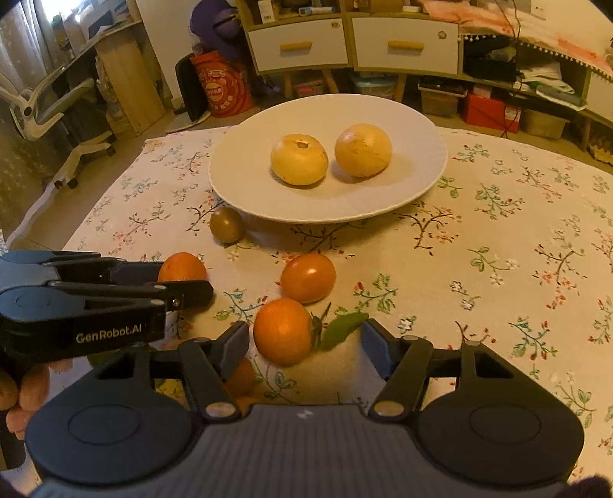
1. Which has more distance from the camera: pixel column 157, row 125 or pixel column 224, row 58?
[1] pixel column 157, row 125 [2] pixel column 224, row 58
[1]
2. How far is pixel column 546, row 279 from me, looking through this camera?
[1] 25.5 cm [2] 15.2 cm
[2]
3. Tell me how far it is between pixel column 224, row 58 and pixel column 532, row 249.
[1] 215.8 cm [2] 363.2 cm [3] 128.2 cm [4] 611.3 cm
[3]
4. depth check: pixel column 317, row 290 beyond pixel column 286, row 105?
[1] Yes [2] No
[2]
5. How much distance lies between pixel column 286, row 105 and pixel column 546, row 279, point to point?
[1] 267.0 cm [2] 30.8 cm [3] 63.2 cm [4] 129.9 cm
[2]
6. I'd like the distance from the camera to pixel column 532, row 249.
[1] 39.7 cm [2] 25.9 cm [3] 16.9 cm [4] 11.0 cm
[3]
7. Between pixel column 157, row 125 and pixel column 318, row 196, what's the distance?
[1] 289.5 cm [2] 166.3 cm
[2]
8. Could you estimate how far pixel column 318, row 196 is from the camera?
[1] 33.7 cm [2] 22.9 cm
[2]
